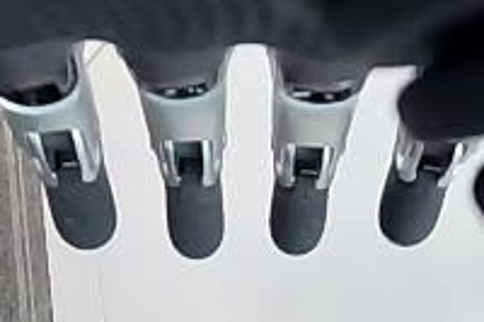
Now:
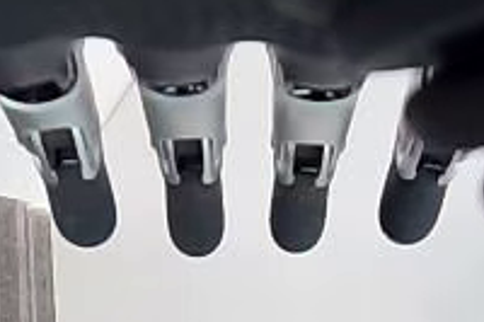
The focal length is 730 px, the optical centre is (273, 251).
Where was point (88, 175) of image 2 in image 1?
on the gripper
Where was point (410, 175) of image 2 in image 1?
on the gripper
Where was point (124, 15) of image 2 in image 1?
on the gripper
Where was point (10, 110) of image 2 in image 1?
on the gripper
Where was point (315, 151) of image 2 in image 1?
on the gripper
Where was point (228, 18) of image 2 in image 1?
on the gripper
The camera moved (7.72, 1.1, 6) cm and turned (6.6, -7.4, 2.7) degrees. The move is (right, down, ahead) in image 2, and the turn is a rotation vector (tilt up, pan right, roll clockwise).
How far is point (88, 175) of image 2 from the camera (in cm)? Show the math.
Match in image 1: it moves with the camera, so can't triangulate
Estimated depth ~ 14.7 cm
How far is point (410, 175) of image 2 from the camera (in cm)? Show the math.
Match in image 1: it moves with the camera, so can't triangulate
Estimated depth ~ 15.0 cm
